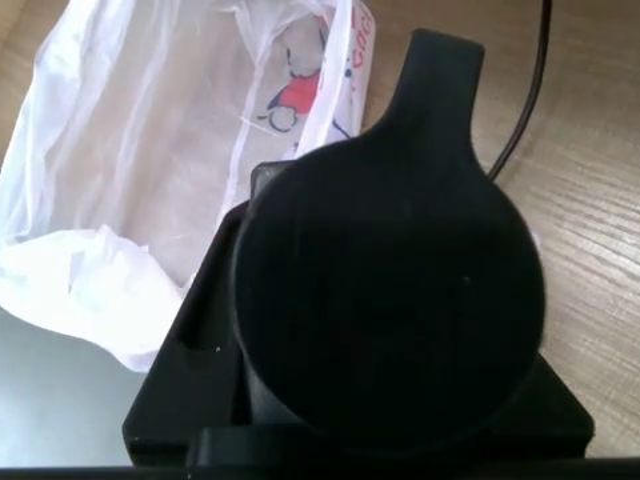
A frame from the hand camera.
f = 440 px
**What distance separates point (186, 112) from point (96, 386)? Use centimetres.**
~133.7 cm

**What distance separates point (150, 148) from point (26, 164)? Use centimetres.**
~9.5 cm

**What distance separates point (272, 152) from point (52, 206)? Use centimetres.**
~19.5 cm

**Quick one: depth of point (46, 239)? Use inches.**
~11.9 in

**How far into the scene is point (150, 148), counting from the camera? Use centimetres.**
~34.8 cm

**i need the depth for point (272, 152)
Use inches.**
~13.2 in

